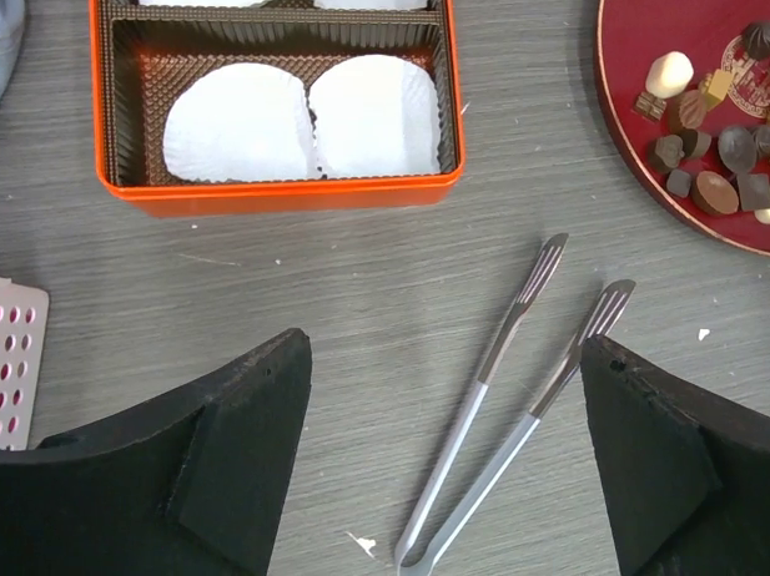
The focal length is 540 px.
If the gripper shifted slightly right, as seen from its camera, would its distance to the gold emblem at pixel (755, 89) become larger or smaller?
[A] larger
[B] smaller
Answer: B
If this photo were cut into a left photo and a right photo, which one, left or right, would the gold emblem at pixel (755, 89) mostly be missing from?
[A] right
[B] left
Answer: B
